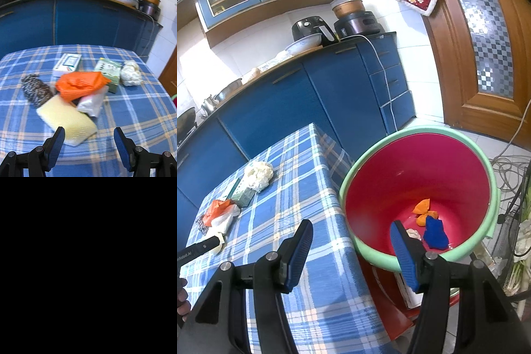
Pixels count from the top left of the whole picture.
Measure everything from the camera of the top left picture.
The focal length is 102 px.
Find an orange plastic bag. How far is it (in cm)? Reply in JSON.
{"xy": [81, 84], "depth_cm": 14.0}
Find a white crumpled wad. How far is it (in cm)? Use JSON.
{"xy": [131, 73], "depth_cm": 19.2}
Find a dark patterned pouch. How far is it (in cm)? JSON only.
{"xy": [35, 89], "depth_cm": 15.2}
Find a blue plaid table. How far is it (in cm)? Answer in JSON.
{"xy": [125, 108], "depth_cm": 18.5}
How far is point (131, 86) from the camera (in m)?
0.23
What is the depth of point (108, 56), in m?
0.31
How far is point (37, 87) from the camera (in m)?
0.15
